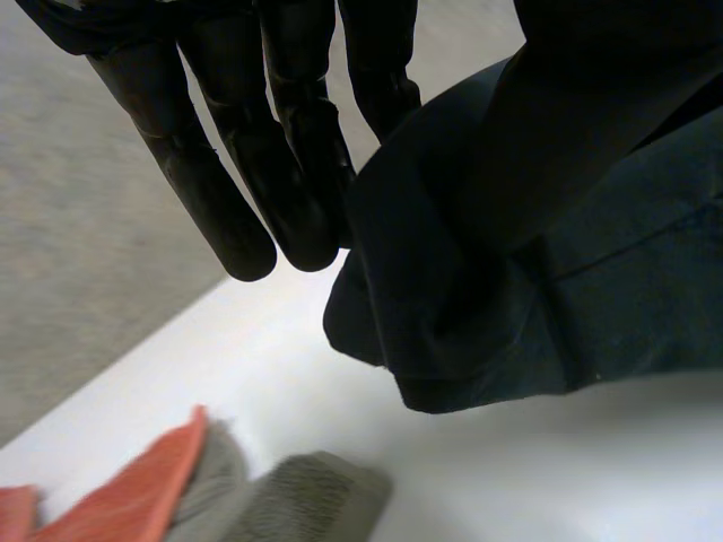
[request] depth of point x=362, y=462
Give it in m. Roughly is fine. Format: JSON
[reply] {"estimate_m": 0.24}
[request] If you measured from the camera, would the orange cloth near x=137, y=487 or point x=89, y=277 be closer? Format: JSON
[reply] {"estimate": "orange cloth near x=137, y=487"}
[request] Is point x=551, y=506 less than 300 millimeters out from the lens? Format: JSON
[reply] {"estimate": true}
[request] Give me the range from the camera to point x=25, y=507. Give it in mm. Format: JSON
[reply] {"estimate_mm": 351}
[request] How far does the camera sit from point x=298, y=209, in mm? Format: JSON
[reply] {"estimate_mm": 120}
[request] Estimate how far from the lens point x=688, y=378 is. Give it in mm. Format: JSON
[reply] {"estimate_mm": 198}
